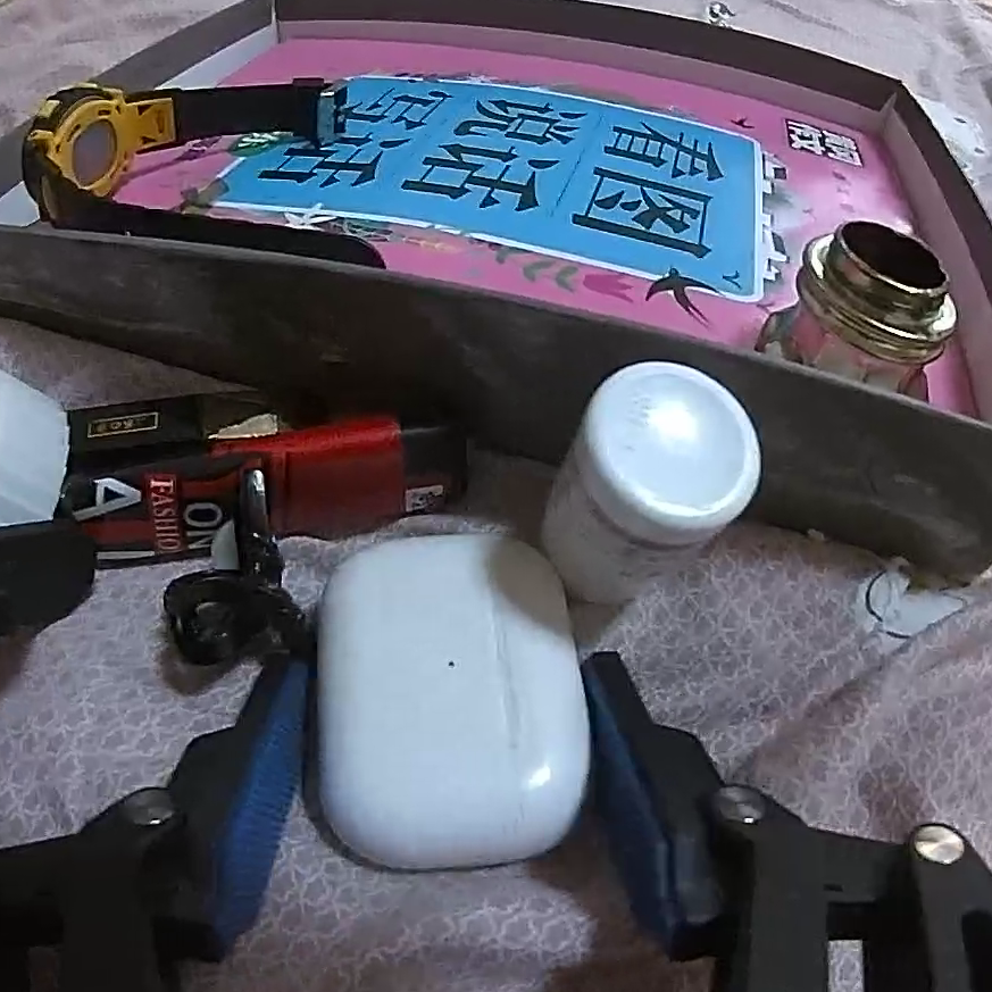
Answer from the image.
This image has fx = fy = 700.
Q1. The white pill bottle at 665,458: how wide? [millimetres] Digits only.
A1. 24

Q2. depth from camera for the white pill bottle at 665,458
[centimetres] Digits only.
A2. 9.2

